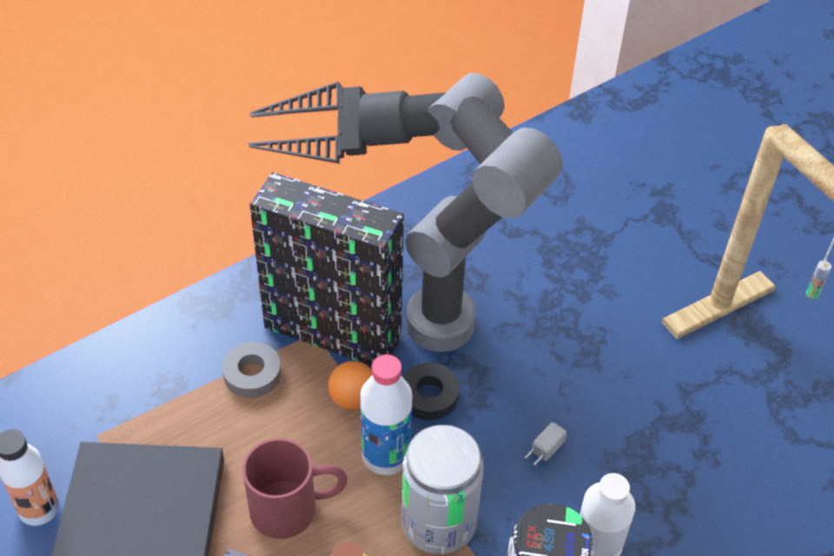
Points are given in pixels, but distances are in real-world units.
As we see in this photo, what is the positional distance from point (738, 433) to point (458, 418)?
0.328 metres

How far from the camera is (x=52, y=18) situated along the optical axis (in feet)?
10.148

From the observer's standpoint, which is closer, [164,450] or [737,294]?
[164,450]

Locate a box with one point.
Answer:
(328, 268)

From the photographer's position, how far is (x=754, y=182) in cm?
133.8

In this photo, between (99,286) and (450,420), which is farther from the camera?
(99,286)

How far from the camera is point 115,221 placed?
2637 millimetres

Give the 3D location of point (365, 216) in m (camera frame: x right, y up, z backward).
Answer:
(-0.056, 0.067, -1.303)

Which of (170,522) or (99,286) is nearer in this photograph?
(170,522)

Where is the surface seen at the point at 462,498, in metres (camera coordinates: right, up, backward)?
(0.046, -0.221, -1.200)

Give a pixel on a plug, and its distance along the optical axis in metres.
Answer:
[547,442], 1.358 metres

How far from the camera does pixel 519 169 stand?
1.179 meters

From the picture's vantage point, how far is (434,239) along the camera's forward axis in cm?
131.8

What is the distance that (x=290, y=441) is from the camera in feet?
4.174

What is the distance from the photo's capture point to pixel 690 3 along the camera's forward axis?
2.262 meters

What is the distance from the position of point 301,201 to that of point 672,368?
1.642 ft

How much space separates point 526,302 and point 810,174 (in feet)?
1.337

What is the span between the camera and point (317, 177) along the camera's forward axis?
2.741 m

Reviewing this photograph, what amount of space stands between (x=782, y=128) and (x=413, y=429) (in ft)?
1.745
